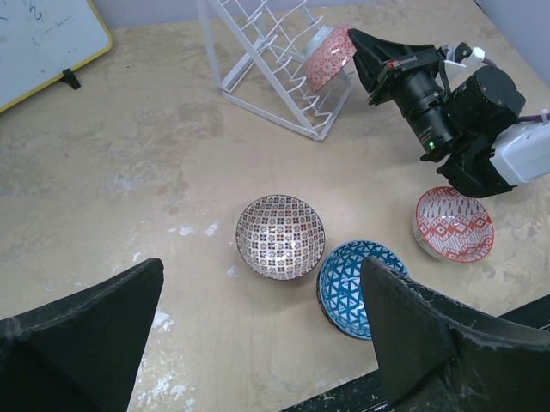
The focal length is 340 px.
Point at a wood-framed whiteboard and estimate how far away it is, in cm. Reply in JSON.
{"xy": [39, 39], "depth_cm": 50.7}
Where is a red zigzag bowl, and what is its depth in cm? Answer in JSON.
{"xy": [454, 222], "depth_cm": 52.1}
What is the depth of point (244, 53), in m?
0.644
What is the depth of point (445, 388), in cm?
7.6
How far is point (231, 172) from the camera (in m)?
0.528
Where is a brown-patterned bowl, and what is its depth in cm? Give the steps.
Position in the image: (280, 236)
Endpoints: (235, 237), (325, 237)
Size in pixels = 325 − 235 = 90 px
Physical size ≈ 11.5 cm
Distance = focal length × physical size / size in pixels = 340 × 11.5 / 90 = 43.4 cm
